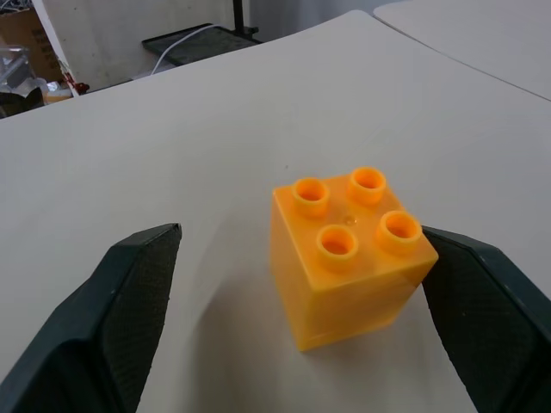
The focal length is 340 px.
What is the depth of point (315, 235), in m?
0.081
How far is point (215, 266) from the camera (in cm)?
11.3
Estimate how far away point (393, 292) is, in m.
0.085
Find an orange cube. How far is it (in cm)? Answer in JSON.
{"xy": [349, 254], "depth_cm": 7.5}
